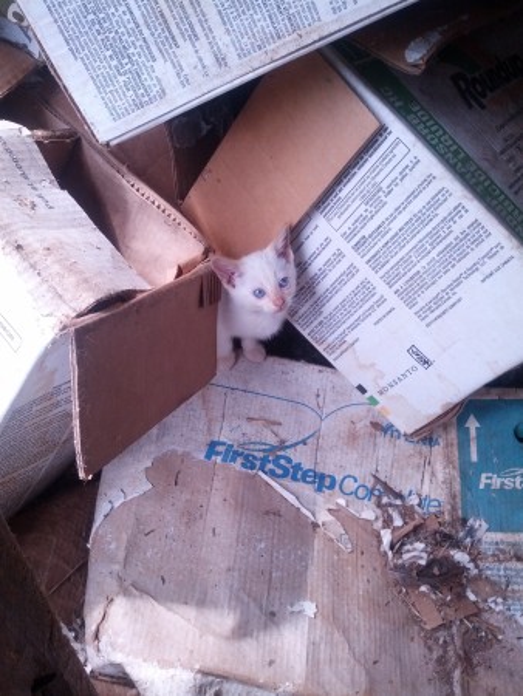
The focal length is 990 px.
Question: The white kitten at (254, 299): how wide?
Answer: roughly 9.3 centimeters

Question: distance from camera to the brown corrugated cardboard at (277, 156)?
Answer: roughly 99.4 centimeters

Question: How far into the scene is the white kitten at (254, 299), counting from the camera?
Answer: roughly 107.3 centimeters

